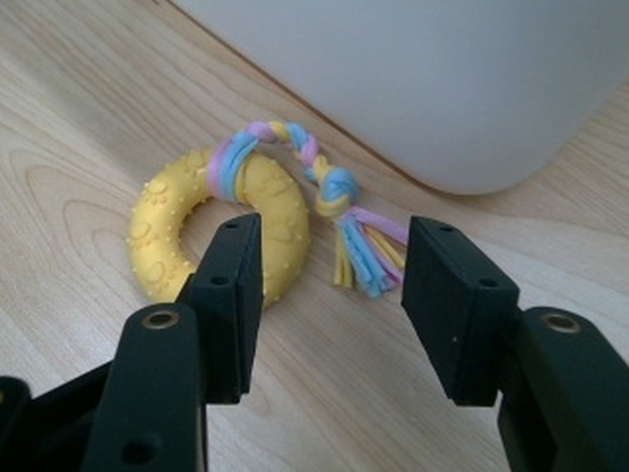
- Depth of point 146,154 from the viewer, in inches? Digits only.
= 7.5
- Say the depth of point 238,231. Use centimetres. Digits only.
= 9.7
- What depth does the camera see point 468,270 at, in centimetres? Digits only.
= 8.0
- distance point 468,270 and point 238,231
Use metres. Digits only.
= 0.049
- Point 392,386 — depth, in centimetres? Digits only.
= 14.8
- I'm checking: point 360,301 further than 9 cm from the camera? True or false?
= true
